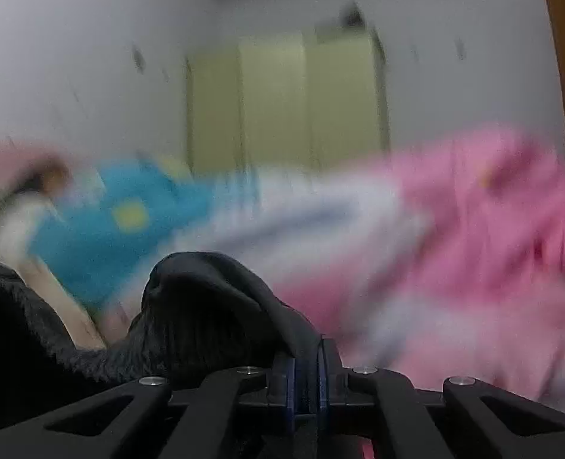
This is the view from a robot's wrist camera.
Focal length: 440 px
Prompt: In terms of distance to the camera, which is greater: point x=372, y=103 or point x=440, y=266?
Response: point x=372, y=103

Prompt: Which is the more faraway one, point x=190, y=19 or point x=421, y=368?
Response: point x=190, y=19

Prompt: distance camera point x=400, y=127
In m, please. Round it. Just the number.
Response: 2.3

Prompt: What's the distance to point x=183, y=100 from the camera position, in m? Round it. Just the number.
Response: 2.3

Prompt: What's the 3D distance point x=440, y=266 to point x=190, y=19, in m? Round it. Just the number.
Response: 2.3

Prompt: Depth reading at point x=339, y=150, in m? Round it. Just the number.
Response: 2.1

Prompt: How far is point x=421, y=368 from point x=372, y=103, in m? Round it. Just the number.
Response: 1.8

